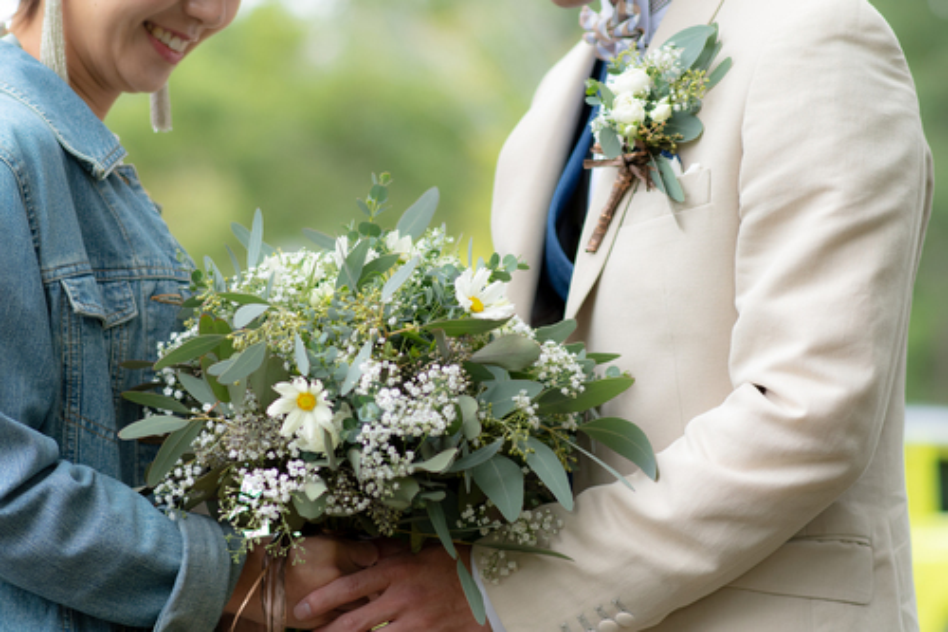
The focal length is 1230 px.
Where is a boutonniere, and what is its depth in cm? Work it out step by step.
Position in the image: (651, 112)
Opposite edges: (586, 251), (694, 27)
Apparent size = √((694 − 586)² + (251 − 27)²) = 249 px
Physical size ≈ 18.8 cm
Depth = focal length × physical size / apparent size = 1230 × 18.8 / 249 = 92.9 cm
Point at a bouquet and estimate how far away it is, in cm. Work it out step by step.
Position in the image: (376, 395)
Opposite edges: (129, 391), (641, 433)
Apparent size = √((641 − 129)² + (433 − 391)²) = 514 px
Physical size ≈ 35.0 cm
Depth = focal length × physical size / apparent size = 1230 × 35.0 / 514 = 83.8 cm
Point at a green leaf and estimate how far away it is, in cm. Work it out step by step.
Position in the image: (584, 397)
Opposite edges: (539, 407), (634, 380)
Apparent size = √((634 − 539)² + (407 − 380)²) = 99 px
Physical size ≈ 7.1 cm
Depth = focal length × physical size / apparent size = 1230 × 7.1 / 99 = 88.2 cm
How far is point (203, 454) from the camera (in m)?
0.849
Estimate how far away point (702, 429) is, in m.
0.878
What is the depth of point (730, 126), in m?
0.898
